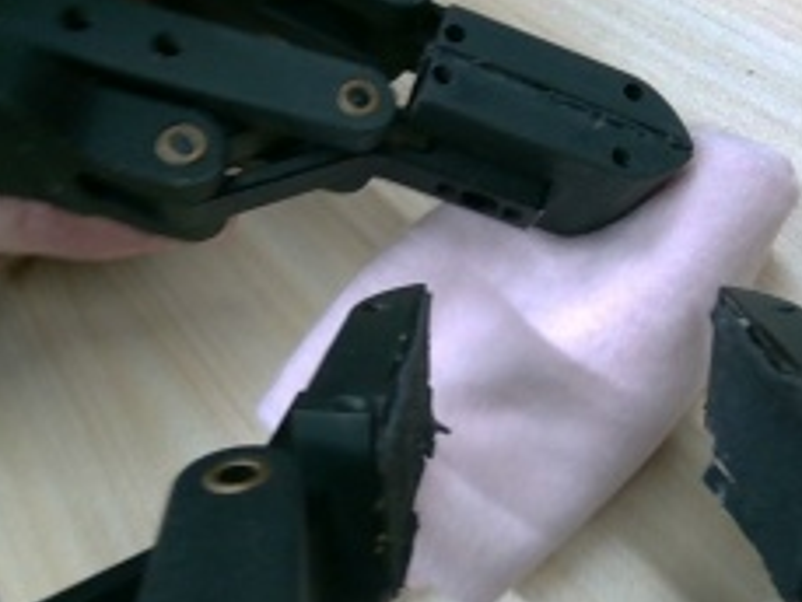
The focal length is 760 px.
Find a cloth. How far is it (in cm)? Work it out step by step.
Position in the image: (565, 313)
Edge pixels: (436, 212), (661, 437)
Size in the image = √((661 - 436)² + (437 - 212)²) = 318 px
Actual size ≈ 4.8 cm
Distance from the camera = focal length × actual size / size in the image = 760 × 4.8 / 318 = 11.5 cm
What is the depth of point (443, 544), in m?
0.12
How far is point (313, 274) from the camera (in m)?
0.17
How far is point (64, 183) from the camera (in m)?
0.09
